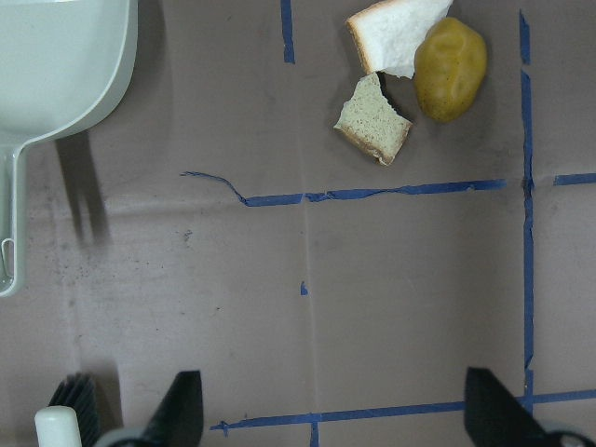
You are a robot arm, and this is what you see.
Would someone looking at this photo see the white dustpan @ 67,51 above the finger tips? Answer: yes
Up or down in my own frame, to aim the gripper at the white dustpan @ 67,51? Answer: up
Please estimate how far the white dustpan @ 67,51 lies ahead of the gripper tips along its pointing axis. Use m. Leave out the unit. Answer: 0.286
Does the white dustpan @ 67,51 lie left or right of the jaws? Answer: left
